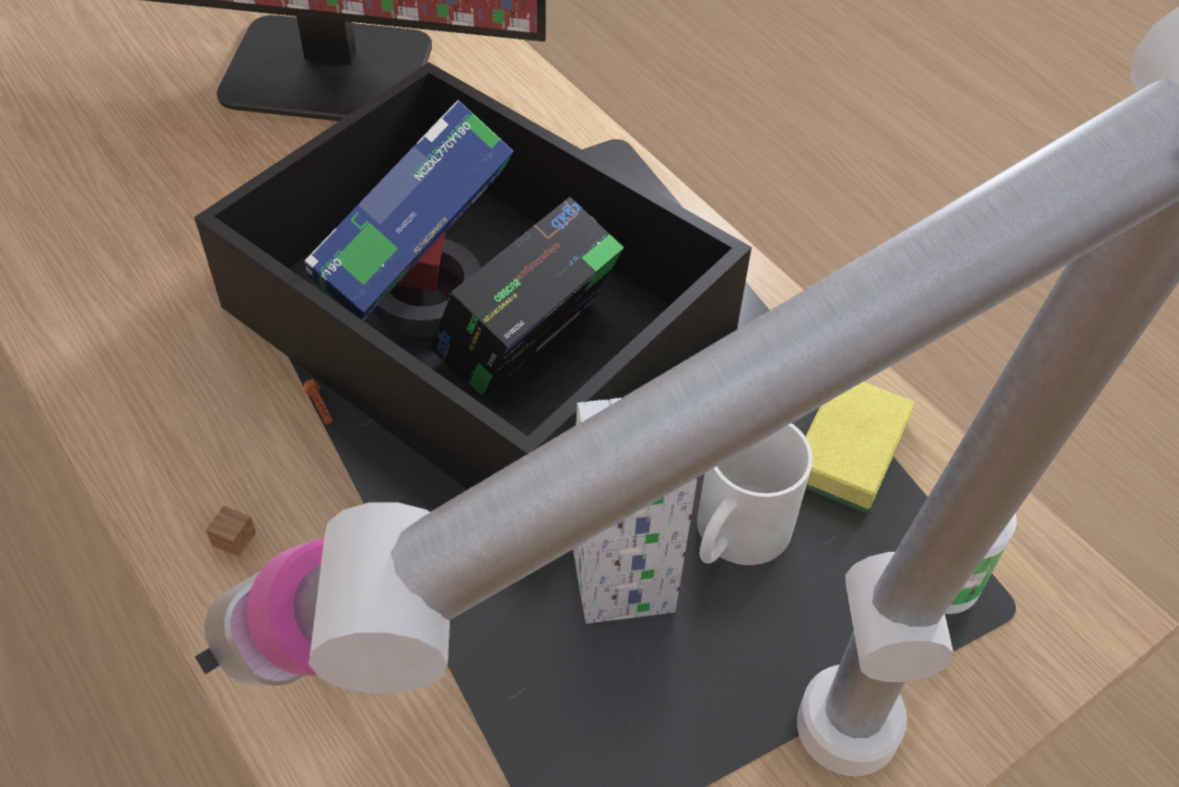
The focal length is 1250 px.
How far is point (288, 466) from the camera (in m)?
1.105
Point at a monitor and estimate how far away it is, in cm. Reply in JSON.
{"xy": [347, 52], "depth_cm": 143.0}
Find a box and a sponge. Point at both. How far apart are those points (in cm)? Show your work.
Box: pixel (524, 297), depth ≈ 108.4 cm
Sponge: pixel (856, 443), depth ≈ 109.6 cm
Gap in the image plane ≈ 31.6 cm
Depth gap = 109.6 - 108.4 = 1.2 cm
Straight-line distance = √(gap in the image plane² + depth gap²) = √(31.6² + 1.2²) = 31.6 cm
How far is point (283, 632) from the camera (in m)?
0.608
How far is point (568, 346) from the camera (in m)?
1.194
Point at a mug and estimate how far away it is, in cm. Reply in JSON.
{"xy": [750, 513], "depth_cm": 99.3}
